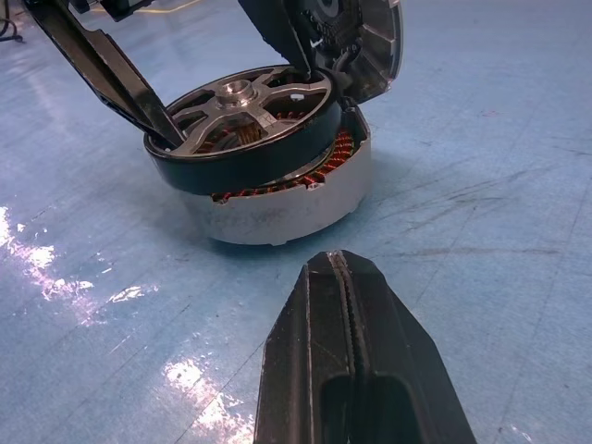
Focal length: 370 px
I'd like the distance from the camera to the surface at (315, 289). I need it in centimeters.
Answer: 7.7
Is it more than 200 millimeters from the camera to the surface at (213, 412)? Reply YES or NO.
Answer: NO
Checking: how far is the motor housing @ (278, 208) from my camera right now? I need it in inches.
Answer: 5.5
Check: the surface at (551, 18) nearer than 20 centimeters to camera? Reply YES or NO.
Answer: NO
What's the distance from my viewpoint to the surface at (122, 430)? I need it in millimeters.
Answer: 113
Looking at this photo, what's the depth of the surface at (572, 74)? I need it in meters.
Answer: 0.228
